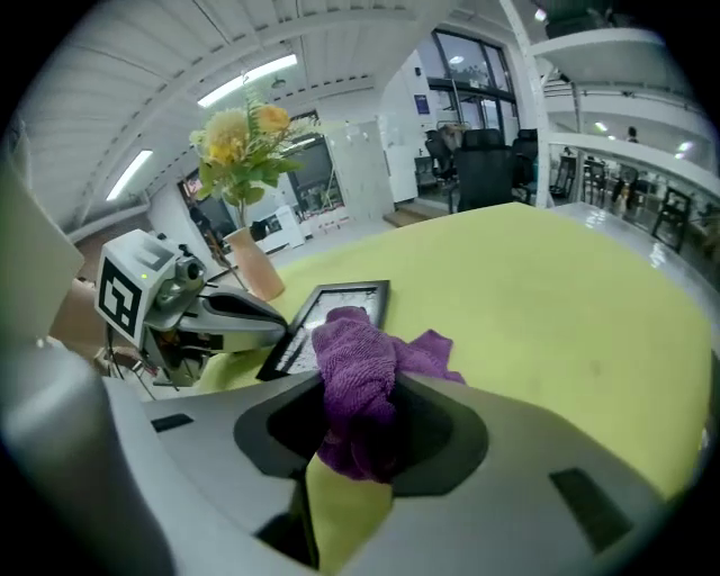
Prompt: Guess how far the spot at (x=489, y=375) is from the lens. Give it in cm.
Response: Around 11.0 centimeters

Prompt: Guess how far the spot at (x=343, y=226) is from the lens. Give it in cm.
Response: Around 362.0 centimeters

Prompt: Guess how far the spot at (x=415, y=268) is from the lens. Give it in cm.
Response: Around 25.5 centimeters

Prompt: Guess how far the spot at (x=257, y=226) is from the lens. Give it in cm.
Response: Around 343.2 centimeters

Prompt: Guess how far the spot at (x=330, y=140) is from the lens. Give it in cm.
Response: Around 238.8 centimeters

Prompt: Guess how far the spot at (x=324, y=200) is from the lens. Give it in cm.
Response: Around 356.8 centimeters

